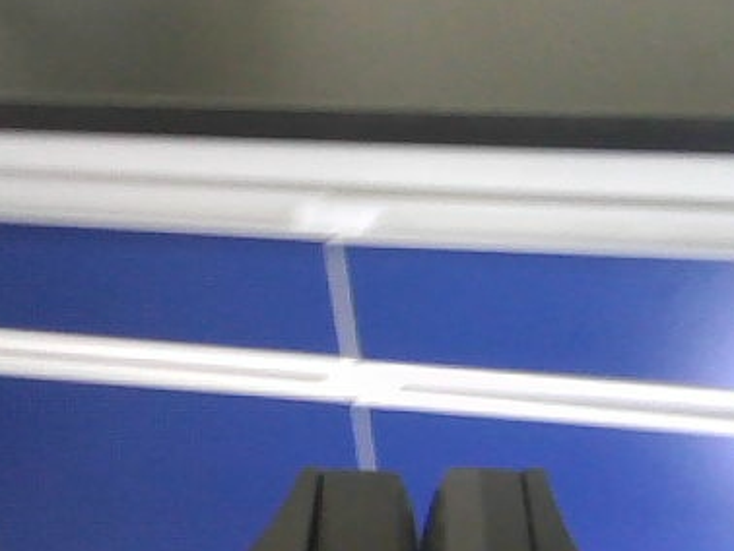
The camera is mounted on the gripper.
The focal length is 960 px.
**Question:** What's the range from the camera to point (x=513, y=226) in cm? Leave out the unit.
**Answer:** 55.2

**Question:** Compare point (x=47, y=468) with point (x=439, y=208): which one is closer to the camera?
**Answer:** point (x=439, y=208)

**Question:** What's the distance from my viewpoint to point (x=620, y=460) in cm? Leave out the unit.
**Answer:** 61.8

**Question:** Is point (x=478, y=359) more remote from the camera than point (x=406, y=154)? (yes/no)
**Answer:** yes

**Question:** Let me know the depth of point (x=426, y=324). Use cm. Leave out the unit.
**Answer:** 61.5

